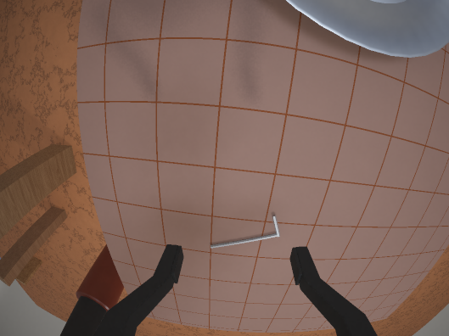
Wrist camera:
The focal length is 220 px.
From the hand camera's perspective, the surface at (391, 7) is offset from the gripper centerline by 7.2 inches up.
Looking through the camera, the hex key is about 9.2 inches away.
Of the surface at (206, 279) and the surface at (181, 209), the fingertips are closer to the surface at (181, 209).
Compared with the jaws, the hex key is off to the right.
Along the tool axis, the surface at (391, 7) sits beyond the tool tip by 3.1 inches.
